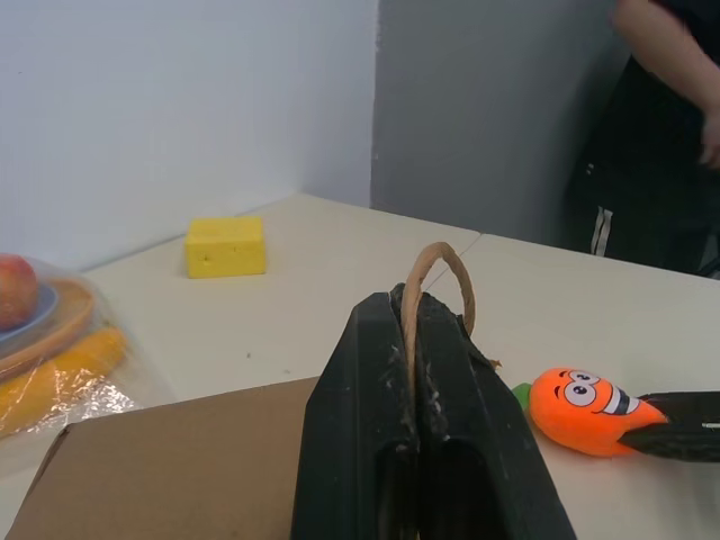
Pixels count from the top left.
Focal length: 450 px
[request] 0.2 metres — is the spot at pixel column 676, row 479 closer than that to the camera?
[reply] No.
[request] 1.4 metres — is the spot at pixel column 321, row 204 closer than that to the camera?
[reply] Yes.
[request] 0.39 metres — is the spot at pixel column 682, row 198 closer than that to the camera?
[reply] No.
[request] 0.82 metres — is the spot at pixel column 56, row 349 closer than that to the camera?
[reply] Yes.
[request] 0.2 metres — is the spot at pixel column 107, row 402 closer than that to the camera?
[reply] No.
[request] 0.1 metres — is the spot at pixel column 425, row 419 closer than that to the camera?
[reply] Yes.
